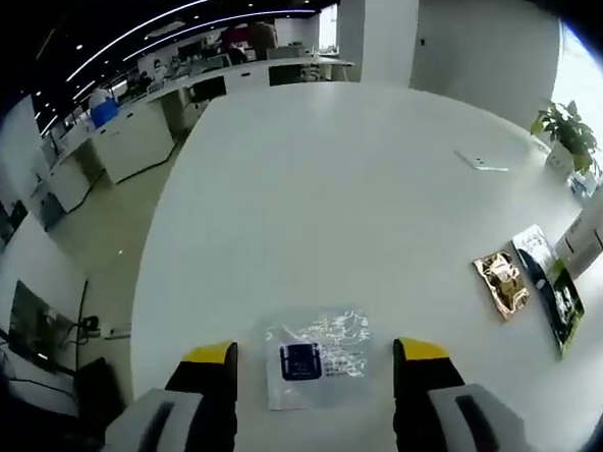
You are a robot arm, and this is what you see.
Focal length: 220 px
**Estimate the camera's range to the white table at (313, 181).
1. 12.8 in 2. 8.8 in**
2. 8.8 in

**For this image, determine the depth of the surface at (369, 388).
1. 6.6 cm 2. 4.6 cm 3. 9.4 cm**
3. 9.4 cm

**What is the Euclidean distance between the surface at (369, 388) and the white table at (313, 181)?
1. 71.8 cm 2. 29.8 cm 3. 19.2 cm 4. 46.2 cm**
3. 19.2 cm

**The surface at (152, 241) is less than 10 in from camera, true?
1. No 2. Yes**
2. Yes

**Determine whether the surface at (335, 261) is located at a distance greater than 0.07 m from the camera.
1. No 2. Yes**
2. Yes

